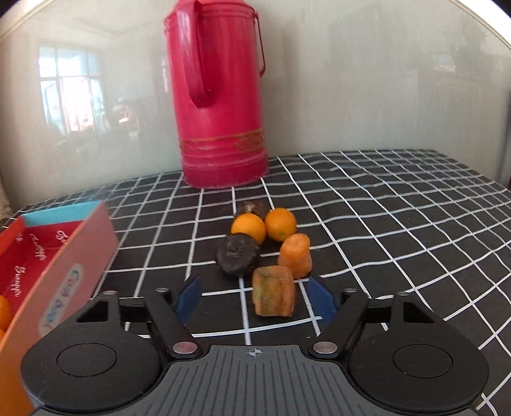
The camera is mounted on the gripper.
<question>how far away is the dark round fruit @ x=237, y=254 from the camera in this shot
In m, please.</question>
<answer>roughly 0.182 m</answer>
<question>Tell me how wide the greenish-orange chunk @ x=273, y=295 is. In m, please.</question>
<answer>roughly 0.028 m</answer>
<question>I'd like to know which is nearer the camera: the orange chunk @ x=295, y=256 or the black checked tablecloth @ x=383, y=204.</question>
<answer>the orange chunk</answer>
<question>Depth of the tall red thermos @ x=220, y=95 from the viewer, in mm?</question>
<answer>roughly 283 mm</answer>
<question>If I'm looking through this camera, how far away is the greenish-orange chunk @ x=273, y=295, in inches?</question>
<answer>roughly 5.6 in</answer>
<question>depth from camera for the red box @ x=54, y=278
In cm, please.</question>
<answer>roughly 12.4 cm</answer>
